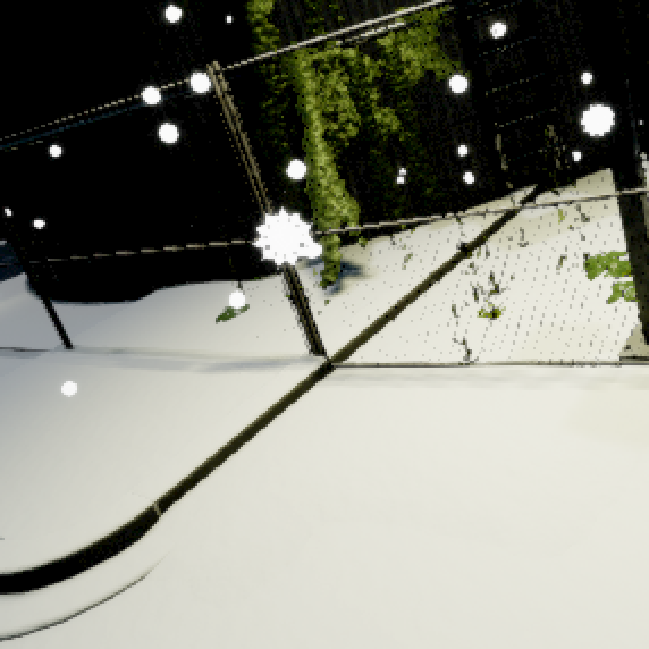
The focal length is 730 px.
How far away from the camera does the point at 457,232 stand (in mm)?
9833

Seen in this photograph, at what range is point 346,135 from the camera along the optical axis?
10.3 meters

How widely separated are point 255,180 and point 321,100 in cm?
391

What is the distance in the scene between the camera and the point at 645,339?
5.66 meters

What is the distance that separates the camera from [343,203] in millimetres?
9178

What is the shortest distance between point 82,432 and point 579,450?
507 centimetres

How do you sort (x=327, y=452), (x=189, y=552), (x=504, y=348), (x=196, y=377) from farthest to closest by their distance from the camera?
1. (x=196, y=377)
2. (x=504, y=348)
3. (x=327, y=452)
4. (x=189, y=552)

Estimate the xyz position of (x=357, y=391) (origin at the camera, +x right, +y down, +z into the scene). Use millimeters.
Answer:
(347, 606, 6841)

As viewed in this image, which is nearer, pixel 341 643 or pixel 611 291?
pixel 341 643

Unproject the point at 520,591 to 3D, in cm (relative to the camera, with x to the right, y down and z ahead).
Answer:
(114, 151, 412)

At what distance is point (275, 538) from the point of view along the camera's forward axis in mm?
5316

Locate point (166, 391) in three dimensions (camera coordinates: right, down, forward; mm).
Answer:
(-1626, 685, 8047)

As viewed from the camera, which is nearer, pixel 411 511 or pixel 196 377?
pixel 411 511

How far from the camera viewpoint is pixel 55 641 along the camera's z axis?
5.30 m

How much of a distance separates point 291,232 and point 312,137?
7.32 m

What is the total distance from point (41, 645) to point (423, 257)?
19.6ft

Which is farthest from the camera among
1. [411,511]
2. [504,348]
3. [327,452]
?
[504,348]

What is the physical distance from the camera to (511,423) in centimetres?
546

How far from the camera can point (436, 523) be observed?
4.88m

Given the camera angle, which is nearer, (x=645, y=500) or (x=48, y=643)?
(x=645, y=500)

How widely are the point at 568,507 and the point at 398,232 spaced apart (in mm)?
6757

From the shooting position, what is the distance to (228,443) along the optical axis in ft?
21.4

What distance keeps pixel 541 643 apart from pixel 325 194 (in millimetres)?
6485
